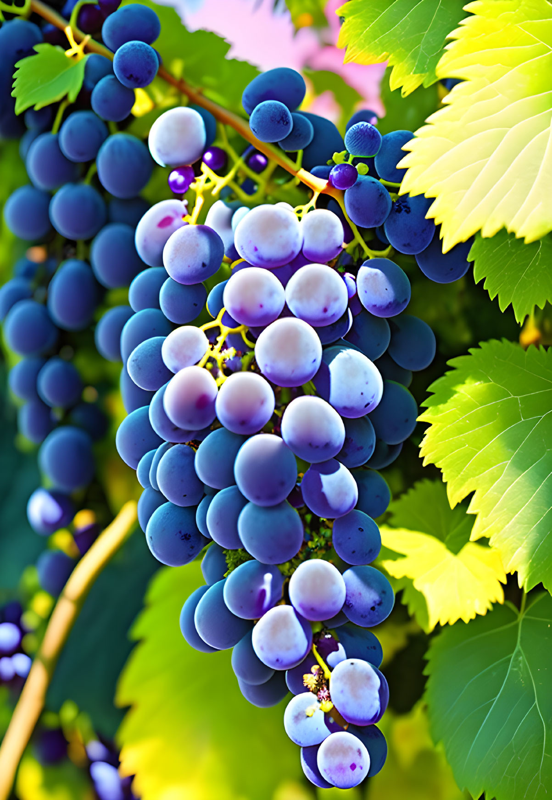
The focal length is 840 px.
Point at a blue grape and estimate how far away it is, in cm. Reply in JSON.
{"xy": [348, 382], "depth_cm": 21.5}
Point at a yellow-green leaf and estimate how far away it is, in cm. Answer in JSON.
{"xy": [47, 78], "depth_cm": 25.8}
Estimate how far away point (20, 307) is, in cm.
30.3
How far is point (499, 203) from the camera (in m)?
0.20
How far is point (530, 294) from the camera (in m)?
0.22
